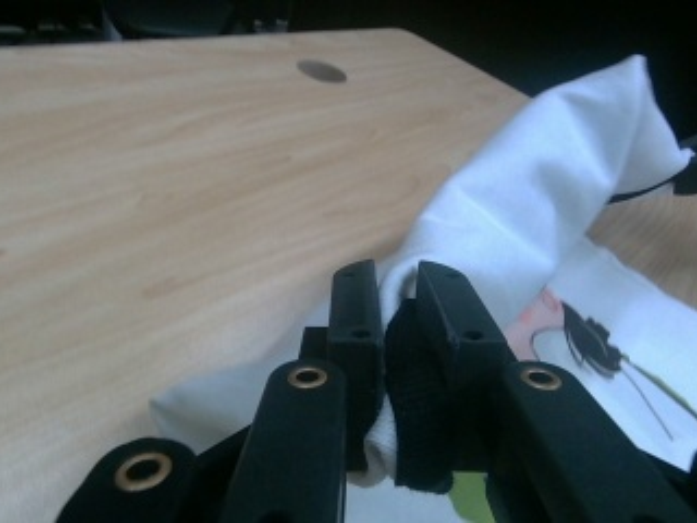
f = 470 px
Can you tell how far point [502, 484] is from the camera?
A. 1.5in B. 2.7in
B
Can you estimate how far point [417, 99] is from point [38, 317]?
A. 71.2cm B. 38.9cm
B
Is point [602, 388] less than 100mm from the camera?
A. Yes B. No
B
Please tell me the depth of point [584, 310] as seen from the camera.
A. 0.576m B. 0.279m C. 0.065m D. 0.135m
B
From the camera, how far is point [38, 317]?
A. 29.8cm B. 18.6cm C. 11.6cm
B
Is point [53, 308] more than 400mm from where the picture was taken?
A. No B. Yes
A
